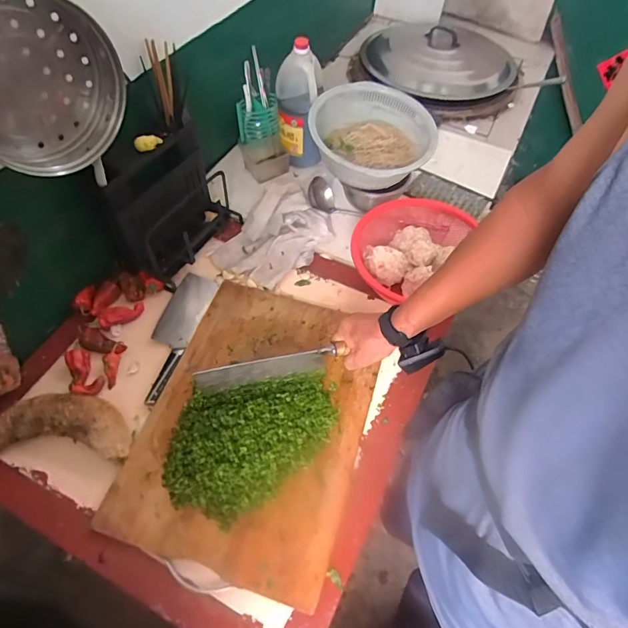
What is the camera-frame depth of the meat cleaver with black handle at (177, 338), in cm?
86.9
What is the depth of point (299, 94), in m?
1.001
